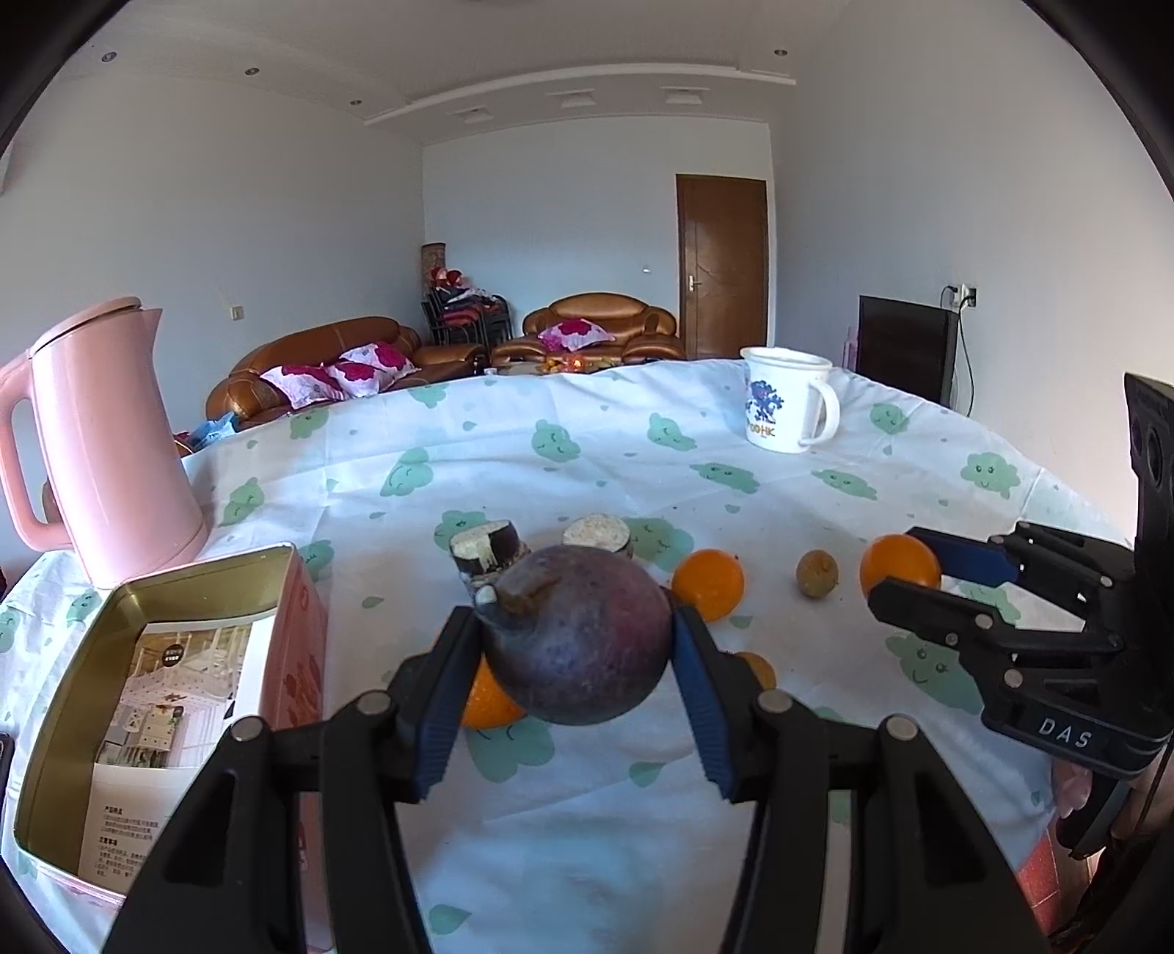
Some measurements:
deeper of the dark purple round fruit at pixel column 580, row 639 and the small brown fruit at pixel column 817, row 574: the small brown fruit
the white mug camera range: 0.395 meters
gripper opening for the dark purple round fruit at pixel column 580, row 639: 0.048 meters
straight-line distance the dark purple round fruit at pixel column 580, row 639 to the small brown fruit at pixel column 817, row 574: 0.179 meters
